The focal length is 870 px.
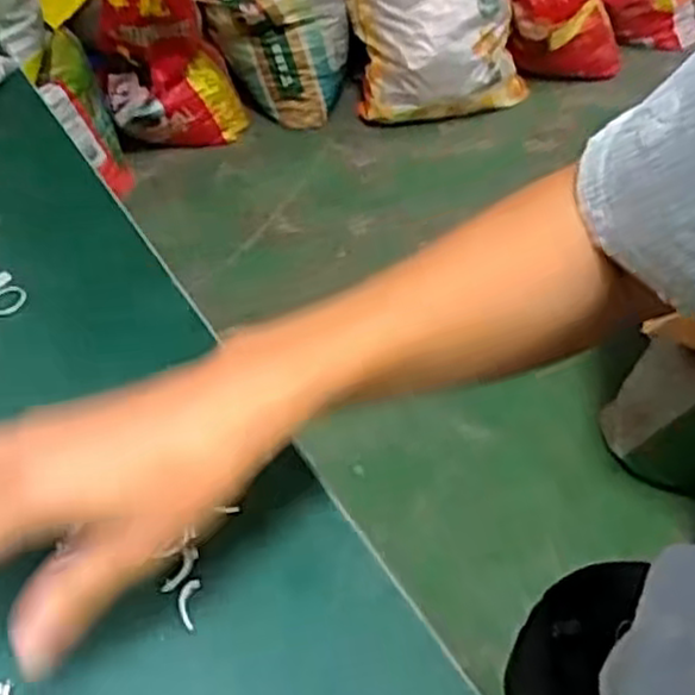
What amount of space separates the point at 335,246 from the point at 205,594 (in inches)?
46.88

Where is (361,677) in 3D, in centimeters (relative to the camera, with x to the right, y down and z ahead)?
(0.4, 12.2, 33.2)

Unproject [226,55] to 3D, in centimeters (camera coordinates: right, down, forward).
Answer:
(-24.3, -58.8, 169.7)

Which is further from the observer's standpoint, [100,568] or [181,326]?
[181,326]

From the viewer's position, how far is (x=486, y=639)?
40.53 inches

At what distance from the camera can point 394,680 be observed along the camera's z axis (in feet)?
1.08

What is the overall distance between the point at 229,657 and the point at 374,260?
4.020 feet

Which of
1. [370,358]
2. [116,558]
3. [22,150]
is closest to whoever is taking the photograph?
[116,558]

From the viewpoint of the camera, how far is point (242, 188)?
5.278 feet

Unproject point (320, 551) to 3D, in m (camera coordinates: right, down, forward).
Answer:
(-0.012, 0.084, 0.367)

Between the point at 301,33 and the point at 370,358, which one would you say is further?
the point at 301,33

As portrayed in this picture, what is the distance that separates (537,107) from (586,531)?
3.360 ft

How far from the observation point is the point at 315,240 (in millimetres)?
1521

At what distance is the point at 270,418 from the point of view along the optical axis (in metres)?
0.31

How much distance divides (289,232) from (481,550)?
738mm

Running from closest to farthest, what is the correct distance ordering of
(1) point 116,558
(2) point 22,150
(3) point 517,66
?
(1) point 116,558, (2) point 22,150, (3) point 517,66

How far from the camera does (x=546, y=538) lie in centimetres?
110.4

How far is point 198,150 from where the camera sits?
175.2cm

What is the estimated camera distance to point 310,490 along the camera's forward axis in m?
0.38

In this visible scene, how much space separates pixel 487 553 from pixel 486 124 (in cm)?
104.1

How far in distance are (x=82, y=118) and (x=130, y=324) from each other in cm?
122.0

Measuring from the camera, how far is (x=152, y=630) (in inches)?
13.56
